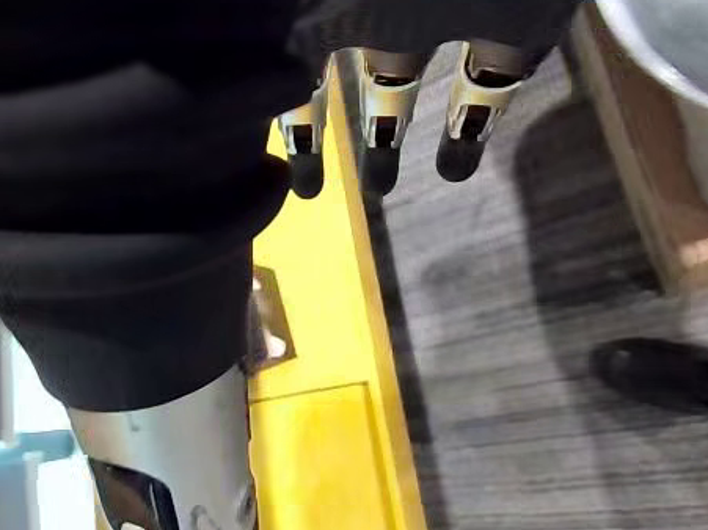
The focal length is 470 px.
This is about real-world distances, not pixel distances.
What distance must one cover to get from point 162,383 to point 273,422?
0.447 m

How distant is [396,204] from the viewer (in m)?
0.724

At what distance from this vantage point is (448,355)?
0.647 m

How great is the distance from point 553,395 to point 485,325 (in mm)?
113

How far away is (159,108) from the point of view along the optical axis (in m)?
0.045

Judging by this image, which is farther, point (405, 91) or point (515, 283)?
point (515, 283)

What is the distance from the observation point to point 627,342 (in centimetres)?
56.4

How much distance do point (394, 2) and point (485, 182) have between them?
24.55 inches

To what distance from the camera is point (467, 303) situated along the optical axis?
0.650 metres

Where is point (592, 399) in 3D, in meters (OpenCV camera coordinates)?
(0.270, 0.154, 0.567)

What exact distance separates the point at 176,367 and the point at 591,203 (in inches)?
24.89

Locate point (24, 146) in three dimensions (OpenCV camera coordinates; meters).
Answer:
(-0.031, -0.011, 0.044)

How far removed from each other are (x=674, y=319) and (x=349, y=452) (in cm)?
38.3

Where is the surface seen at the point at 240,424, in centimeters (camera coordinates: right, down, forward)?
(-1.8, 2.6, 7.5)

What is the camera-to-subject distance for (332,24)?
0.206ft

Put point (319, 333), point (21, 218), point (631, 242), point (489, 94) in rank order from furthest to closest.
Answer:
1. point (631, 242)
2. point (319, 333)
3. point (489, 94)
4. point (21, 218)

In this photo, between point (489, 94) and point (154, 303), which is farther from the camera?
point (489, 94)

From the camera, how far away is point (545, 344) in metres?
0.599

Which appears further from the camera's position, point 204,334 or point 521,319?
point 521,319

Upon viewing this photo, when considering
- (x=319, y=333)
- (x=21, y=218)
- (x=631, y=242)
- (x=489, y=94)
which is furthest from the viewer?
(x=631, y=242)

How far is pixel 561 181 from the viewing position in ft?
2.064

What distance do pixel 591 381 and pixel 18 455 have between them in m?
1.018

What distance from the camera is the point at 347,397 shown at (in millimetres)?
449
